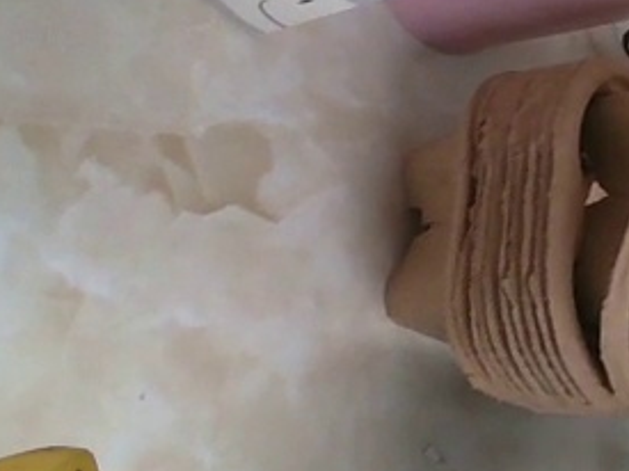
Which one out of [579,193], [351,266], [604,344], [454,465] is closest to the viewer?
[604,344]

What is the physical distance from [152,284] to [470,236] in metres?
0.09

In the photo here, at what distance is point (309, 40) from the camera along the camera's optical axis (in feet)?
0.92

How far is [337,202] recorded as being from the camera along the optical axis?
0.934ft

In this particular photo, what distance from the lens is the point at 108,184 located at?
229 mm

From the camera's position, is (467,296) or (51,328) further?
(467,296)

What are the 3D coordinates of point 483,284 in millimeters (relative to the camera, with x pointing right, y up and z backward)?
(46, -13, -243)

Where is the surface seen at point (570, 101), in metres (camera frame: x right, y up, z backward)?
(0.070, 0.037, -0.238)

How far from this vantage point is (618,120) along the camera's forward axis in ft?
0.81

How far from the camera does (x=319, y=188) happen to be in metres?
0.28

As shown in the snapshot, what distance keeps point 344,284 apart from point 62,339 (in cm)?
9.4

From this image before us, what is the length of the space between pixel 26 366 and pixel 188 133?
7.2 cm

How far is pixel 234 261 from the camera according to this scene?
0.839 ft

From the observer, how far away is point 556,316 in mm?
227

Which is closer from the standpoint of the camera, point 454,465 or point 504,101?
point 504,101

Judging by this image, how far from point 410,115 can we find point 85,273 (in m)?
0.13

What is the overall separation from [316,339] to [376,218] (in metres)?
0.05

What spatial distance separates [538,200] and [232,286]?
0.09 m

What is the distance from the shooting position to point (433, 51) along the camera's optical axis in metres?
0.32

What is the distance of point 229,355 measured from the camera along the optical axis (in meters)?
0.25

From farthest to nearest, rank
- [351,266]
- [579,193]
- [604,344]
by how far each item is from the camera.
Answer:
1. [351,266]
2. [579,193]
3. [604,344]

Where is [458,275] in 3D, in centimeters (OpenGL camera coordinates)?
(4.1, -1.1, -25.1)

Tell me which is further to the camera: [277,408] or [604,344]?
[277,408]
